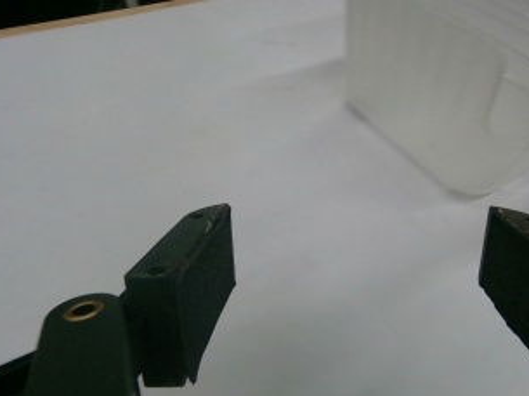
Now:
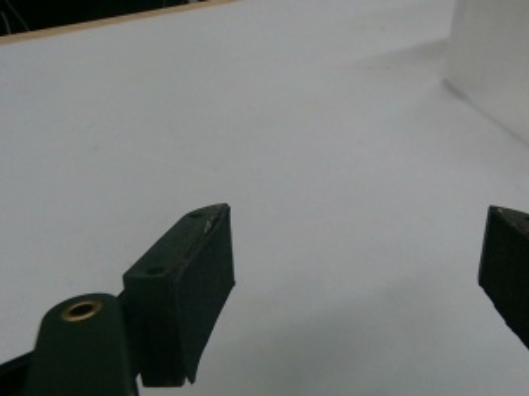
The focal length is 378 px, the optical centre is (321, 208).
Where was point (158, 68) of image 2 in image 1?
[36, 91]
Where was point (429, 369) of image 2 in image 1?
out of view
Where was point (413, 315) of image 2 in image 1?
[278, 376]
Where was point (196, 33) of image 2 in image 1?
[88, 50]
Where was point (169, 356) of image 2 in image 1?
on the gripper
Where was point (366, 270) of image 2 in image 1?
[233, 324]
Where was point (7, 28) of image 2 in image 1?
out of view
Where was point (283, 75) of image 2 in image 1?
[177, 98]
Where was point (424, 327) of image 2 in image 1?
[287, 390]
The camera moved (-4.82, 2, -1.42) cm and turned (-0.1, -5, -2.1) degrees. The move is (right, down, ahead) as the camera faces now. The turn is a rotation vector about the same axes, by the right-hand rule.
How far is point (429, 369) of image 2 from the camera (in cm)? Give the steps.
Same point in image 1: out of view, so can't triangulate
Estimated depth ~ 15.4 cm
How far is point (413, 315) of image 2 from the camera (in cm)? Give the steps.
Same point in image 1: (278, 376)
Lens distortion: small
Without the rotation = (278, 376) rotated by (0.1, 5, 2.1) degrees = (305, 373)
Shift in x = 305 - 413 = -108 px
Pixels from centre = 305 - 321 = -16 px
Depth = (focal length * move right - pixels from centre * move ahead) / shift = (378 * (-4.82) - (-16) * (-1.42)) / (-108) = (-1821.96 - 22.72) / (-108) = -1844.68 / (-108) = 17.1 cm
